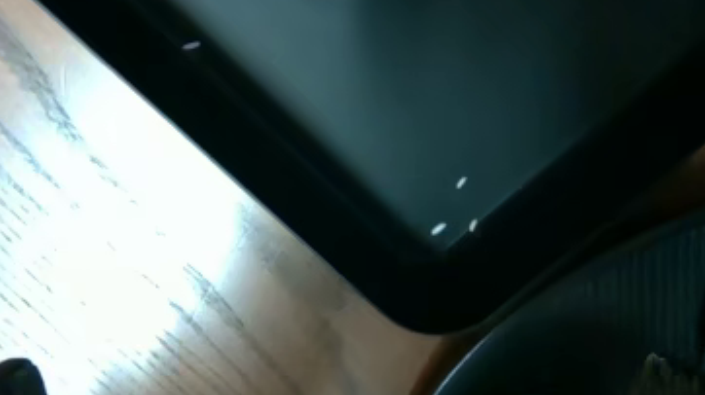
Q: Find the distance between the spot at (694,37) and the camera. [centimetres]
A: 23.2 centimetres
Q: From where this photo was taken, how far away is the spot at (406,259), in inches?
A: 10.2 inches
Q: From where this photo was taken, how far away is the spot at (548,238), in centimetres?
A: 23.5 centimetres
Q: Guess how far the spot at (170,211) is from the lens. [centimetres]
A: 25.2 centimetres
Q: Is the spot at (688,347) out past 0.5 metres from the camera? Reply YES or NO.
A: NO
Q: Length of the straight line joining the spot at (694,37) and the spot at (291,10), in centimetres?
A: 14.8 centimetres
